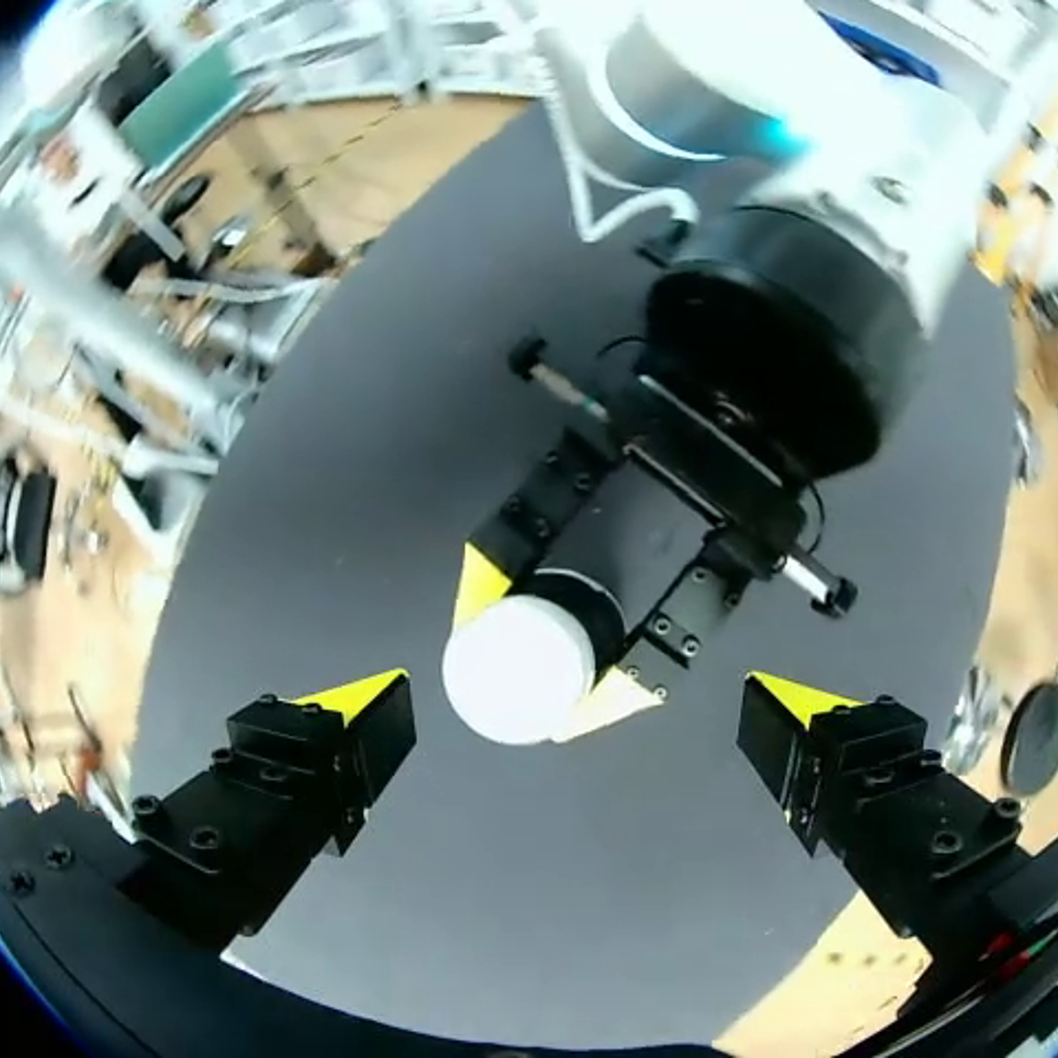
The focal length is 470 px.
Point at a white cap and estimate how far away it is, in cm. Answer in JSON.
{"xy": [519, 666], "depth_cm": 11.5}
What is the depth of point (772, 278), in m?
0.075
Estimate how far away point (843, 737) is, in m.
0.066
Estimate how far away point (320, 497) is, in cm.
34.1
